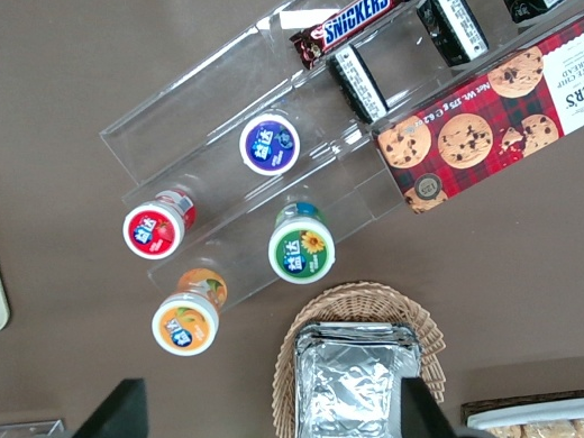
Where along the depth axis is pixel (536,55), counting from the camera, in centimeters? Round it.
Maybe 36 cm.
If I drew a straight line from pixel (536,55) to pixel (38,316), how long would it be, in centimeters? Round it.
Around 68 cm.
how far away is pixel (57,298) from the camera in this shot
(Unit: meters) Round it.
About 0.64 m from the camera.
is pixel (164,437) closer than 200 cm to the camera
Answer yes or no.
Yes
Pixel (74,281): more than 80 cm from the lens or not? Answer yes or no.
No
